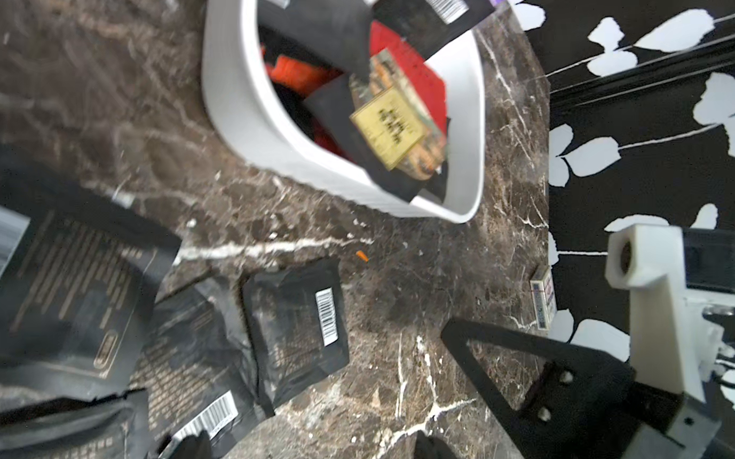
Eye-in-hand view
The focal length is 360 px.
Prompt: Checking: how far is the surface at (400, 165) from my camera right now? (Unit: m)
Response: 0.221 meters.

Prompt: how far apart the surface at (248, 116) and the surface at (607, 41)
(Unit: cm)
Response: 80.7 centimeters.

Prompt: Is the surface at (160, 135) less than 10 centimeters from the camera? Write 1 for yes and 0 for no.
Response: 0

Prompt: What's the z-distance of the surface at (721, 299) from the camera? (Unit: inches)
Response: 7.5 inches.

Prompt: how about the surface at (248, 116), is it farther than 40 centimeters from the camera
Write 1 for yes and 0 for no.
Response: 0

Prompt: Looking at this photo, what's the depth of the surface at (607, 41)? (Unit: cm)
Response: 74.5 centimeters.

